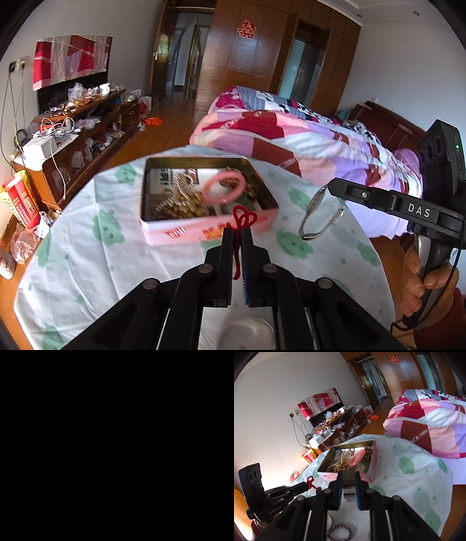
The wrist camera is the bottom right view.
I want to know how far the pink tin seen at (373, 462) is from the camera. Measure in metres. 0.251 m
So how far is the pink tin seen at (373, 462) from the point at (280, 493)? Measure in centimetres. 26.1 cm
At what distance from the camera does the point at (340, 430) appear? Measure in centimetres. 150.7 cm
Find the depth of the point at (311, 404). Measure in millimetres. 1327 mm
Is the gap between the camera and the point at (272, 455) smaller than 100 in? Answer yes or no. Yes
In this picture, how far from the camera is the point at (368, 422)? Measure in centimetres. 211.3 cm
